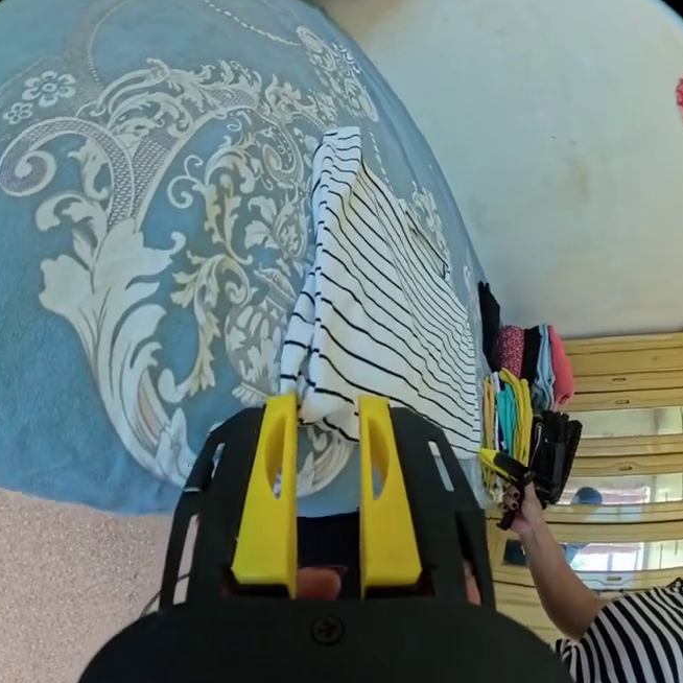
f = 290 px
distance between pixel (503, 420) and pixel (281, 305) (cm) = 89.8
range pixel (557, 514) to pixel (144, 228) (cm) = 209.0
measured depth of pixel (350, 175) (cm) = 31.9
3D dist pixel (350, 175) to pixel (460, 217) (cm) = 92.0
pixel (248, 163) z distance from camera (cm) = 21.6
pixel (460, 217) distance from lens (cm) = 106.4
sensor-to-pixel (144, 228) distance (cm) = 13.9
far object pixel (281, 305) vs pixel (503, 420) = pixel (503, 420)
